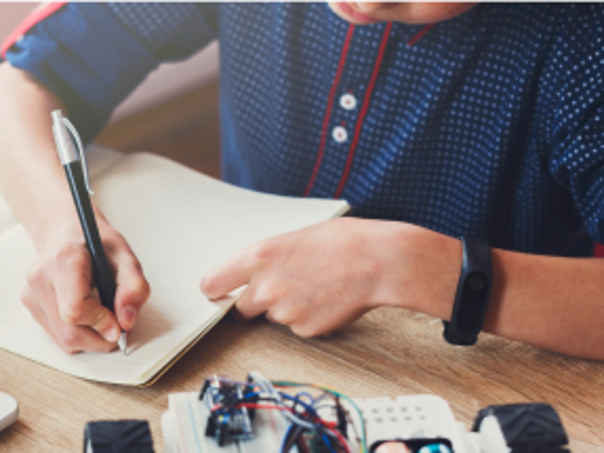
Now find how far the wristwatch located at <470, 293> is from the pen located at <85, 211>.
=> 19.8 cm
Nearer to camera: the spot at <186, 420>, or the pen?
=> the spot at <186, 420>
What's the distance to the wristwatch from the camera position?
=> 69.3 cm
In terms of distance from the camera, by what margin does the spot at <219, 13> exceed the spot at <211, 209>?
=> 14.6 cm
Estimate the distance from the camera to the spot at <190, 376>.
=> 69.1 cm
